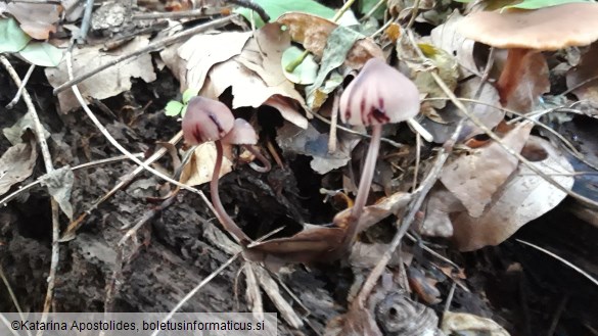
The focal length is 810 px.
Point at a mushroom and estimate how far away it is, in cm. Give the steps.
Position in the image: (375, 111)
Opposite edges: (345, 246), (385, 62)
Span in pixels = sqrt((385 - 345)**2 + (246 - 62)**2) = 188 px
Actual span ~ 5.7 cm
Depth = focal length * actual span / span in pixels = 810 * 5.7 / 188 = 24.6 cm
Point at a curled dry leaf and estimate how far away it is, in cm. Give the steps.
Position in the image: (239, 69)
Opposite edges: (163, 52), (302, 96)
Span in pixels = sqrt((302 - 163)**2 + (96 - 52)**2) = 146 px
Actual span ~ 5.9 cm
Depth = focal length * actual span / span in pixels = 810 * 5.9 / 146 = 32.7 cm
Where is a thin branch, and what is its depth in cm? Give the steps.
Position in the image: (147, 49)
Opposite edges: (53, 92), (237, 14)
Span in pixels = sqrt((237 - 53)**2 + (92 - 14)**2) = 200 px
Actual span ~ 8.6 cm
Depth = focal length * actual span / span in pixels = 810 * 8.6 / 200 = 34.8 cm
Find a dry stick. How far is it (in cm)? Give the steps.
Position in the image: (408, 218)
Opposite edges: (357, 305), (463, 120)
Span in pixels = sqrt((463 - 357)**2 + (305 - 120)**2) = 213 px
Actual span ~ 7.3 cm
Depth = focal length * actual span / span in pixels = 810 * 7.3 / 213 = 27.8 cm
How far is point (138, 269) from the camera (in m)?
0.298
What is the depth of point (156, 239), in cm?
30.2
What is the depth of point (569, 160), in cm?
29.3
